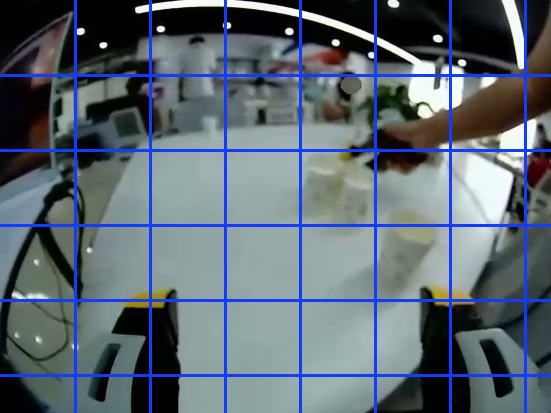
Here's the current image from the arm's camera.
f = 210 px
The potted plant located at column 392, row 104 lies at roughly 702 millimetres from the camera.
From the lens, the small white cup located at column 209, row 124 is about 914 millimetres away.
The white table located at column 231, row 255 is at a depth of 308 millimetres.
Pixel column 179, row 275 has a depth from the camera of 267 millimetres.
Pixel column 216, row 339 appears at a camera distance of 192 millimetres.
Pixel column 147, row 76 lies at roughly 2082 millimetres from the camera.
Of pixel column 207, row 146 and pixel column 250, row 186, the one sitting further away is pixel column 207, row 146.
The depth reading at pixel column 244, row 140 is 897 millimetres.
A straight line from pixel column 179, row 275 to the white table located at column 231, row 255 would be 84 millimetres long.
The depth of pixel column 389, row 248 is 233 millimetres.
